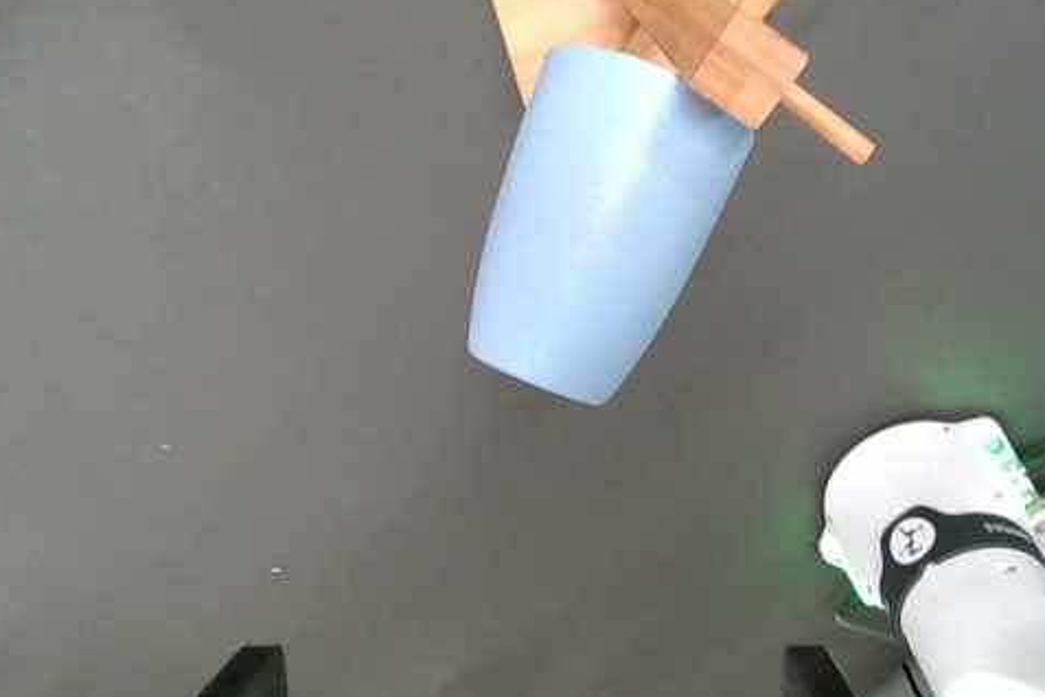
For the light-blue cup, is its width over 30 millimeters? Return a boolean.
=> true
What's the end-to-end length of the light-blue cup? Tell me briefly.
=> I'd guess 107 millimeters.
